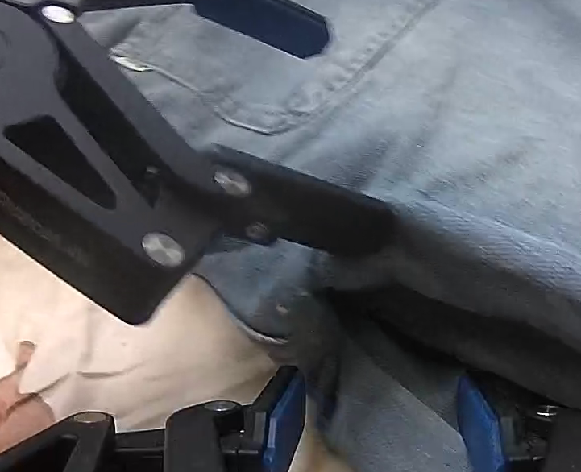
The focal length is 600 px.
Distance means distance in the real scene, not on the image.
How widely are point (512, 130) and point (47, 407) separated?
0.734 feet

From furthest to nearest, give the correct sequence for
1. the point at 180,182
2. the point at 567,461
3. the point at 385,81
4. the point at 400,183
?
the point at 385,81 > the point at 400,183 > the point at 180,182 > the point at 567,461

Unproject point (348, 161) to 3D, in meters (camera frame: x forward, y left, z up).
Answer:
(0.224, -0.022, 0.028)

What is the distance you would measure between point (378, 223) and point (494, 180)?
0.269 ft

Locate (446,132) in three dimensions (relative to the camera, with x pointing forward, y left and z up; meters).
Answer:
(0.215, -0.057, 0.039)

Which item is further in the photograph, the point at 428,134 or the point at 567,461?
the point at 428,134

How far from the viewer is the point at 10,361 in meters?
0.278

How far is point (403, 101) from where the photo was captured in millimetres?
233

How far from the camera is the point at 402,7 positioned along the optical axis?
0.897 ft

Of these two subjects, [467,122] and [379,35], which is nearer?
[467,122]

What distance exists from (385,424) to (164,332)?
124 mm

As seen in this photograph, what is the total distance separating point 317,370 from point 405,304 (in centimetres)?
3.9

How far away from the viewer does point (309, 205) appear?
12.7 centimetres

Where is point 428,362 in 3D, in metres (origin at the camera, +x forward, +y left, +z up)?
(0.148, -0.035, -0.033)

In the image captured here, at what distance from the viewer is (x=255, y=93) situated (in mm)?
273

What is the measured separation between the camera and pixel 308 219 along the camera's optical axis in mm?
127

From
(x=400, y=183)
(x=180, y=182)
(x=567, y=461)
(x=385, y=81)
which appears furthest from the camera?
(x=385, y=81)

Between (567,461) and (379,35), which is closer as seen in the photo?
(567,461)

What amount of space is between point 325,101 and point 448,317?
0.138m

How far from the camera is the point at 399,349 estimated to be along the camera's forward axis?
0.510ft

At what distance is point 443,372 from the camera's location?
142 millimetres

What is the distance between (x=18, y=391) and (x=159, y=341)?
0.086 m

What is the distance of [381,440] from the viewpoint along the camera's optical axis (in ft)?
0.492
